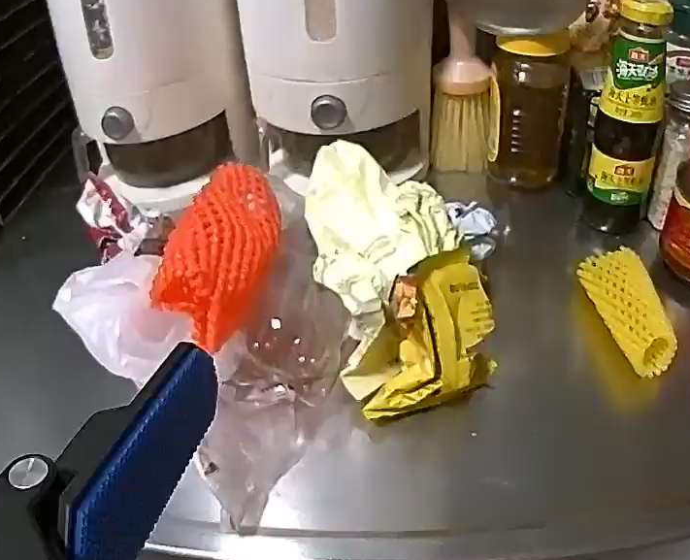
Q: Which object has the greater depth, the point at [113, 94] or the point at [16, 378]?
A: The point at [113, 94].
Q: Find the depth of the point at [553, 188]. Give it in meters.
A: 0.495 m.
Q: Is the point at [53, 440] nearer the camera than the point at [158, 309], or is it the reverse?
A: The point at [158, 309].
Q: Can you tell how far the point at [320, 487] is from the camera? Give it in meters.
A: 0.309 m.
Q: Looking at this photo, what's the depth of the point at [386, 401]? Give it in meters.
A: 0.325 m.
